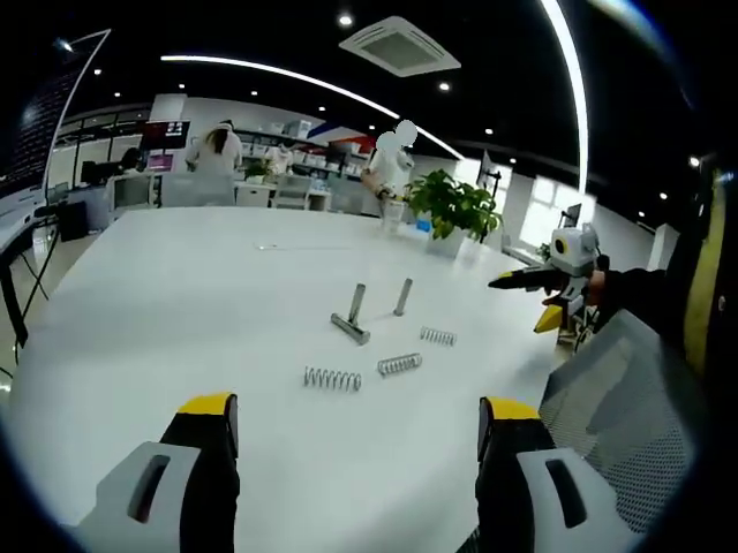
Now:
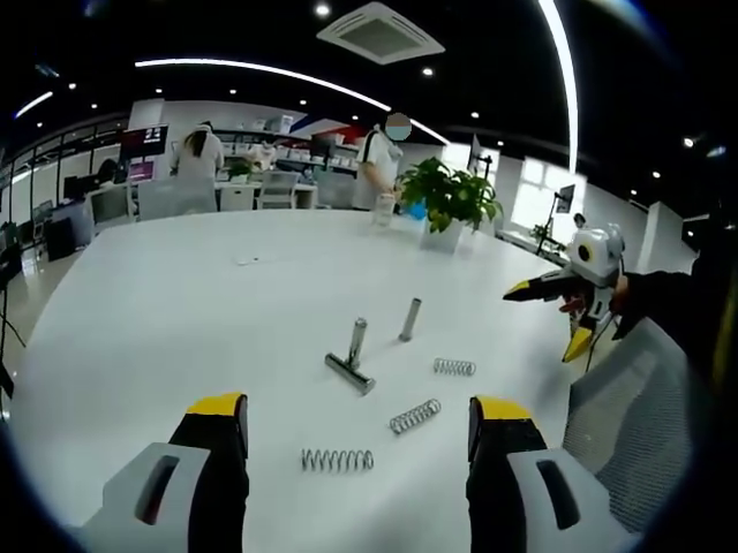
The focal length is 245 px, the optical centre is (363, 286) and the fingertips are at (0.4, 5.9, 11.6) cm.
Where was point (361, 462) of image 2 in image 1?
[352, 383]
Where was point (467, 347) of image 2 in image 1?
[453, 325]
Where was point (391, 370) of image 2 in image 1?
[384, 333]
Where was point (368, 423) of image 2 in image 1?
[361, 363]
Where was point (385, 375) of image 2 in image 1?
[379, 335]
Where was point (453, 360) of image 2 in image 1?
[438, 330]
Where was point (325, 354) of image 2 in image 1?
[331, 314]
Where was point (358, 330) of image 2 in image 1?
[358, 293]
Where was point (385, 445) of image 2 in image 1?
[373, 383]
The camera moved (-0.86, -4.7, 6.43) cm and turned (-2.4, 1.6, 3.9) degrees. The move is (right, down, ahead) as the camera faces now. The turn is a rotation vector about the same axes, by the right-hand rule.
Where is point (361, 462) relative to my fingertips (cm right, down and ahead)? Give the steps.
In image 1: (352, 383)
Lens distortion: too large to triangulate
Estimated depth ≈ 15.2 cm
Right of the camera ≈ -0.2 cm
Down from the camera ≈ 13.5 cm
Offset = (right, down, depth) - fingertips = (-0.2, 13.5, 15.2) - (0.4, 5.9, 11.6) = (-0.6, 7.6, 3.6) cm
Between the fingers? no
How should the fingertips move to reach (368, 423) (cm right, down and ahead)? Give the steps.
In image 1: (361, 363)
Lens distortion: too large to triangulate
Estimated depth ≈ 18.9 cm
Right of the camera ≈ 0.4 cm
Down from the camera ≈ 11.9 cm
Offset = (right, down, depth) - fingertips = (0.4, 11.9, 18.9) - (0.4, 5.9, 11.6) = (0.0, 6.0, 7.3) cm
Between the fingers? no
